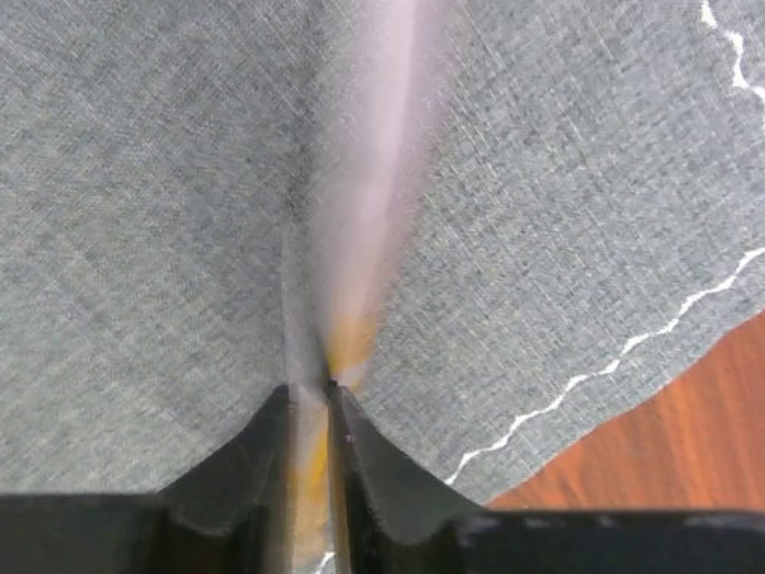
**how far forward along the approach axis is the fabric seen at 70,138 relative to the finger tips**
0.060 m.

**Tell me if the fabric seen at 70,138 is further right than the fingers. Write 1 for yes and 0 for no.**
0

